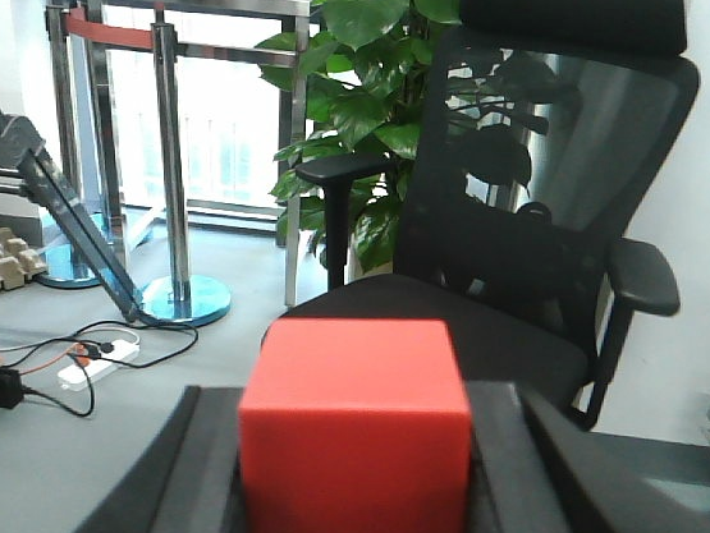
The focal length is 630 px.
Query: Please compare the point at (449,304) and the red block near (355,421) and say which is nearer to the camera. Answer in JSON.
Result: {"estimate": "red block near (355,421)"}
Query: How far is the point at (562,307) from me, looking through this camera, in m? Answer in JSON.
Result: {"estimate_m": 1.186}
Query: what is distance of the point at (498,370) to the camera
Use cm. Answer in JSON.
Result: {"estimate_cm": 104.7}
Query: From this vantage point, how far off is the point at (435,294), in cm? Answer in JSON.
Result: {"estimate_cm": 128.9}
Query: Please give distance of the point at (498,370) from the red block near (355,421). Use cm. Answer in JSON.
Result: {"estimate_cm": 100.6}
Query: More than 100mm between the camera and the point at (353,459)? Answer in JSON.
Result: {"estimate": false}
